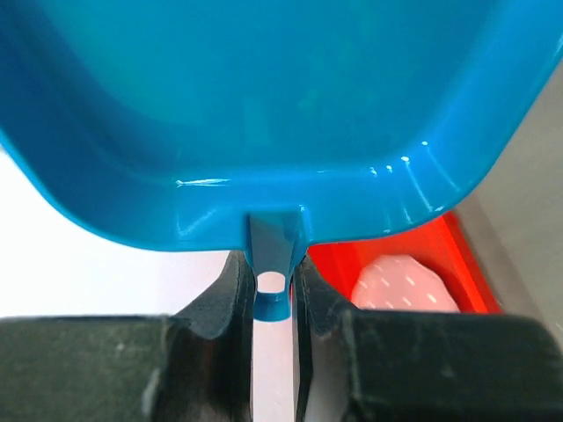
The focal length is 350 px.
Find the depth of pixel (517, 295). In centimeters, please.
43 centimetres

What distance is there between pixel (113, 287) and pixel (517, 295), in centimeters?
55 centimetres

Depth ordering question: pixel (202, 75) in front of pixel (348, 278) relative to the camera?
yes

